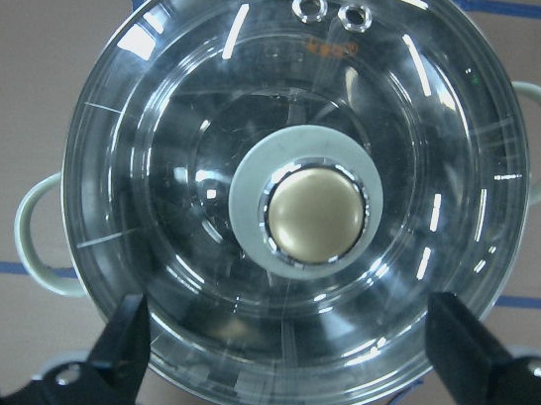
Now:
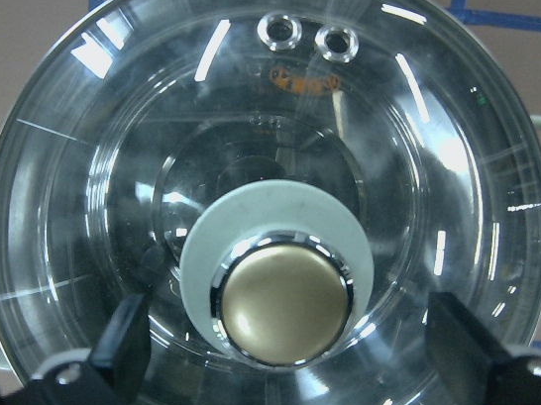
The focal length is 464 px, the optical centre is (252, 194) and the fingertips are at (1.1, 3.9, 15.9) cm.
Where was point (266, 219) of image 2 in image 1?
[299, 152]
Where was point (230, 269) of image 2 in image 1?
[271, 193]
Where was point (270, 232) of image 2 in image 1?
[303, 159]
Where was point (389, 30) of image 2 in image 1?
[396, 9]
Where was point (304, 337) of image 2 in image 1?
[332, 239]
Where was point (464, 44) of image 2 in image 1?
[460, 23]
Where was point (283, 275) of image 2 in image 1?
[315, 191]
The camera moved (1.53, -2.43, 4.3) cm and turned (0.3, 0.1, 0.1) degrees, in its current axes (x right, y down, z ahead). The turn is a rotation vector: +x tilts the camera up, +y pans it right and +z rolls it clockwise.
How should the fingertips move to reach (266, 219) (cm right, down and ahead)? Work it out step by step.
Same point in image 1: (299, 152)
Lens distortion: small
With the camera's turn undone = (299, 152) rotated by (-0.3, -0.1, -0.1) degrees = (298, 154)
Disparity in y = 154 - 219 = -65 px
Pixels from centre = 154 - 194 = -40 px
Depth = (focal length * move down - pixels from centre * move ahead) / disparity = (464 * (-2.43) - (-40) * 4.3) / (-65) = (-1127.52 - (-172)) / (-65) = -955.52 / (-65) = 14.7 cm
Right of the camera = (x - centre x) * depth / focal length = (266 - 252) * 14.7 / 464 = 0.4 cm
Down from the camera = (y - centre y) * depth / focal length = (219 - 194) * 14.7 / 464 = 0.8 cm
Offset = (right, down, depth) - fingertips = (0.4, 0.8, 14.7) - (1.1, 3.9, 15.9) = (-0.7, -3.1, -1.2) cm
Is that point where the fingertips would close? no
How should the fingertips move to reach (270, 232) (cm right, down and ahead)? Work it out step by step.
Same point in image 1: (303, 159)
Lens distortion: small
With the camera's turn undone = (303, 159) rotated by (-0.3, -0.1, -0.1) degrees = (302, 161)
Disparity in y = 161 - 232 = -71 px
Pixels from centre = 161 - 194 = -33 px
Depth = (focal length * move down - pixels from centre * move ahead) / disparity = (464 * (-2.43) - (-33) * 4.3) / (-71) = (-1127.52 - (-141.9)) / (-71) = -985.62 / (-71) = 13.9 cm
Right of the camera = (x - centre x) * depth / focal length = (270 - 252) * 13.9 / 464 = 0.5 cm
Down from the camera = (y - centre y) * depth / focal length = (232 - 194) * 13.9 / 464 = 1.1 cm
Offset = (right, down, depth) - fingertips = (0.5, 1.1, 13.9) - (1.1, 3.9, 15.9) = (-0.6, -2.8, -2.0) cm
Is that point where the fingertips would close? no
